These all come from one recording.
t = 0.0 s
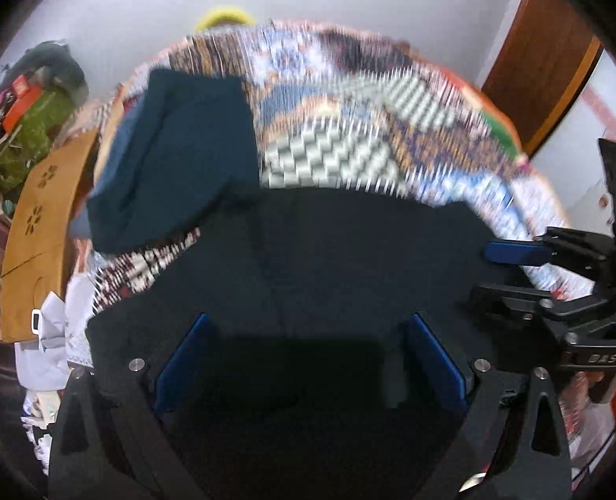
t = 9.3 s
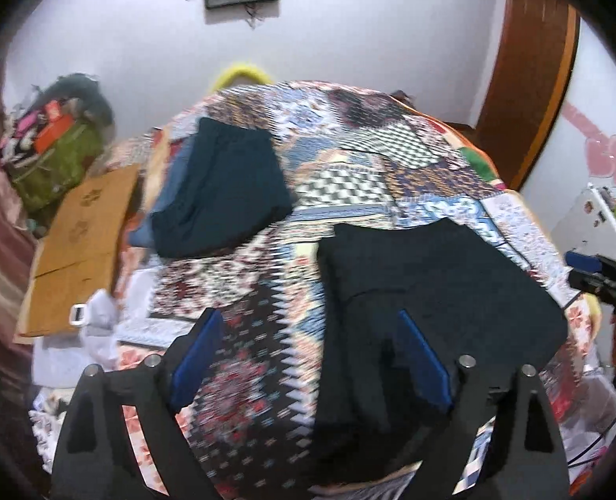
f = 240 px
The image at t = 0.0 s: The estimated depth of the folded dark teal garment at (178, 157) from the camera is 28.1 cm.
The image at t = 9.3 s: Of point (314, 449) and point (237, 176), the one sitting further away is point (237, 176).
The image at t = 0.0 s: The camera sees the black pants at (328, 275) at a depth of 15.2 cm.
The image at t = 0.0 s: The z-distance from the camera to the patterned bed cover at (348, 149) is 24.9 cm.
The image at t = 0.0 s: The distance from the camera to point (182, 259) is 18.0 cm.
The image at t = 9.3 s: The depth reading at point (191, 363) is 7.2 cm.
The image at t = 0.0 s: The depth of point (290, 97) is 30.7 cm.
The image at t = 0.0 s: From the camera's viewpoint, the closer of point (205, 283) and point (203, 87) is point (205, 283).
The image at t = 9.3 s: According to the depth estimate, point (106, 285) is 33.5 cm from the camera.
